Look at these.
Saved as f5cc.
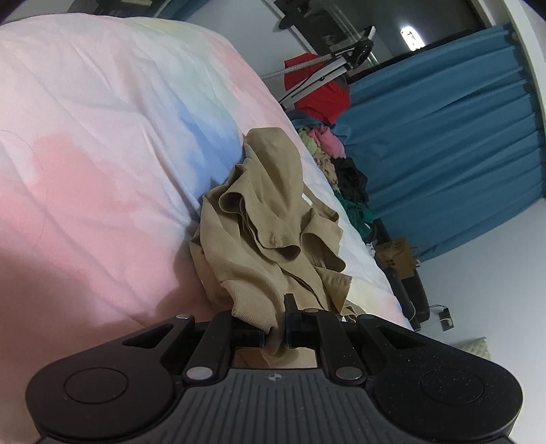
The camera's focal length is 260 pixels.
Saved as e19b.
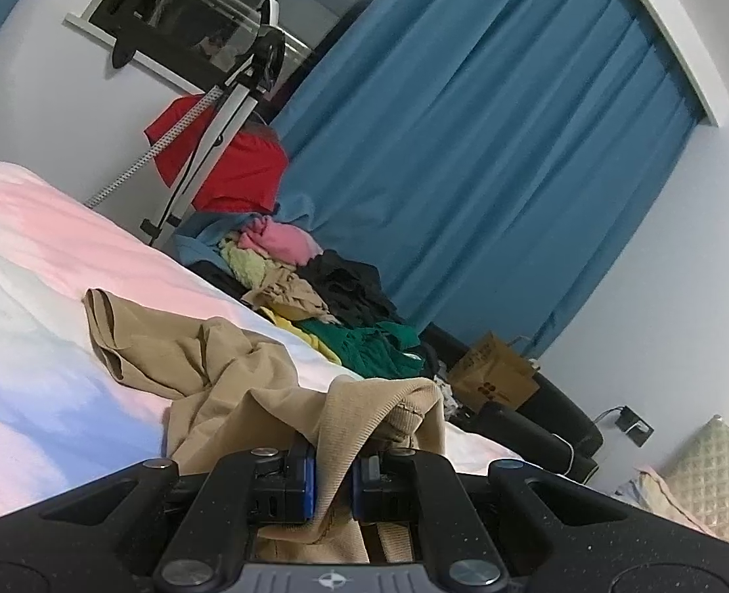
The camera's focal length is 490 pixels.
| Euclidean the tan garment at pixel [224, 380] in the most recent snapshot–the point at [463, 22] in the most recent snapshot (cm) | 164.5 |
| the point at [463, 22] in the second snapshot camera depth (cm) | 154.7 |
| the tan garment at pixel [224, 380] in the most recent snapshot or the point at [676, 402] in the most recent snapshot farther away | point at [676, 402] in the most recent snapshot |
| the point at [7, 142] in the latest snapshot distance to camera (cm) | 126.5 |
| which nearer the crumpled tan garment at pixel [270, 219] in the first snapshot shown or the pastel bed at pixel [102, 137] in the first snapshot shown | pastel bed |
